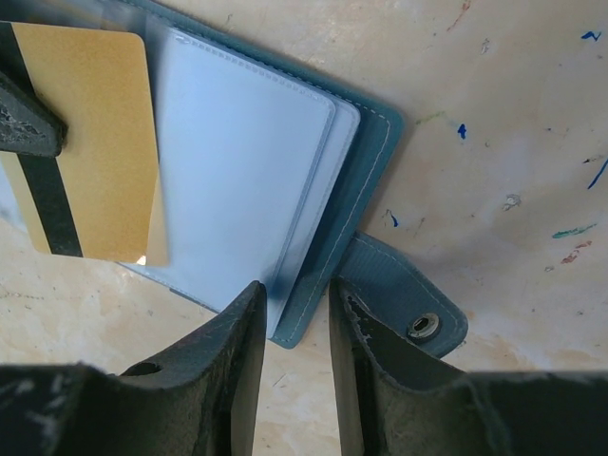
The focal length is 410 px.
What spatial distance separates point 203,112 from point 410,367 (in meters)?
0.094

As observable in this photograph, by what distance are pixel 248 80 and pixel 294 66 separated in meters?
0.014

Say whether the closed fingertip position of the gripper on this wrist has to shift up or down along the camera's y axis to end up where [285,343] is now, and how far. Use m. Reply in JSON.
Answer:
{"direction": "down", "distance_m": 0.025}

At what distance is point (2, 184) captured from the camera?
15.7cm

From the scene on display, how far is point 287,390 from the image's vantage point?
0.607ft

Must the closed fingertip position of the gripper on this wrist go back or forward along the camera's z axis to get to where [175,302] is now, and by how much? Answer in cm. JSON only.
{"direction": "forward", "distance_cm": 3.1}

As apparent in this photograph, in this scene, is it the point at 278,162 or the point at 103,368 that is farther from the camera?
the point at 103,368

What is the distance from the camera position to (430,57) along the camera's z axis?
0.357ft

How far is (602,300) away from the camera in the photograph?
0.125m

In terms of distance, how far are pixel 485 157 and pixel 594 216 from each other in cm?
3.5

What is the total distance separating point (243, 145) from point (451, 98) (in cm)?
6.2

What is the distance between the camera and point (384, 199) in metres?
0.130

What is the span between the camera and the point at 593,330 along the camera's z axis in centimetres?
13.0

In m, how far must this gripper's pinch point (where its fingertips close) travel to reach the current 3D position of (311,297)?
0.007

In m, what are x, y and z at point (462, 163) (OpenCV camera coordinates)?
(0.046, -0.019, 0.119)

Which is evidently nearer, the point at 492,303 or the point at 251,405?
the point at 251,405

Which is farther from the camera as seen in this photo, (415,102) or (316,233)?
(316,233)

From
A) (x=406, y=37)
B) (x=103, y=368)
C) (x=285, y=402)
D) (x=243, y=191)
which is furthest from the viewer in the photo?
(x=103, y=368)

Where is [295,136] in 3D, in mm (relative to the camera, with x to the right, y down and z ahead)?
(-2, -27, 121)

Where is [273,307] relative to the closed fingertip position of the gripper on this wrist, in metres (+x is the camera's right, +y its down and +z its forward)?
(-0.009, 0.008, 0.006)

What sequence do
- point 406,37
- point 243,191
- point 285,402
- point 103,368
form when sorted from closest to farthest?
1. point 406,37
2. point 243,191
3. point 285,402
4. point 103,368

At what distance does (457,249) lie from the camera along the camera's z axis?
131 millimetres

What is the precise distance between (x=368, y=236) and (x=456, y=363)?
61 millimetres

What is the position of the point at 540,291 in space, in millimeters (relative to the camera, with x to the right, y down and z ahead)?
(75, 20, 129)

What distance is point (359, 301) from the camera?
0.393ft

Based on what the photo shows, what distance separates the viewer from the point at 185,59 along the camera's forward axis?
120mm

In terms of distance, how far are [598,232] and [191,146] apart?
125 millimetres
